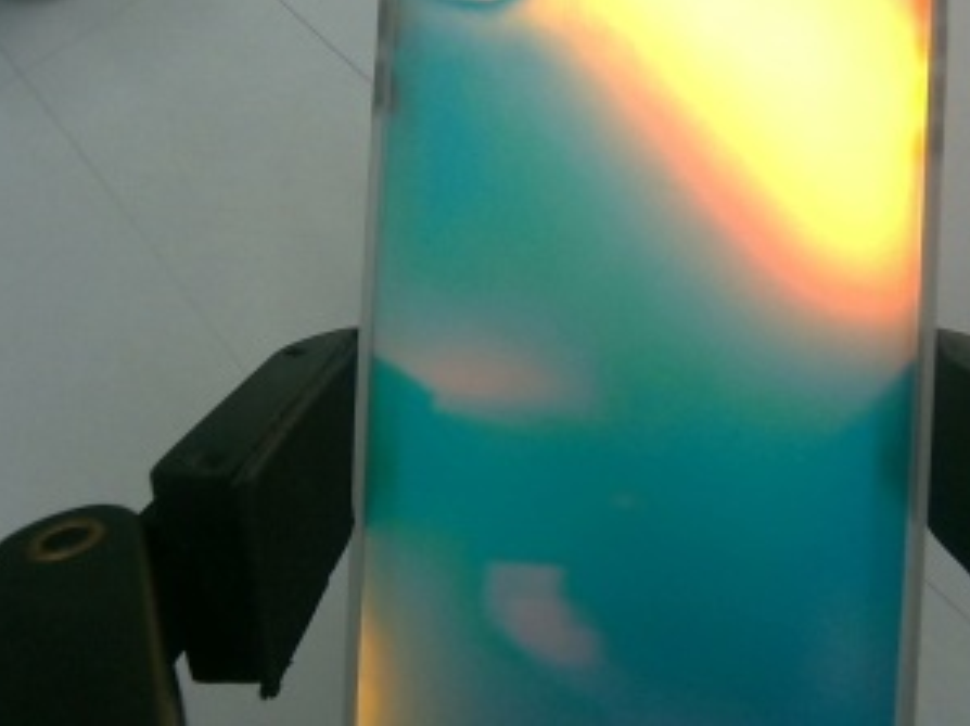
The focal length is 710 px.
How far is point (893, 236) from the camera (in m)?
0.078
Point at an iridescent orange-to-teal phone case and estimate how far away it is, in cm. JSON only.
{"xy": [639, 548], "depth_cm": 7.9}
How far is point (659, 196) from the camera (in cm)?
7.8
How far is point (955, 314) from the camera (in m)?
0.189
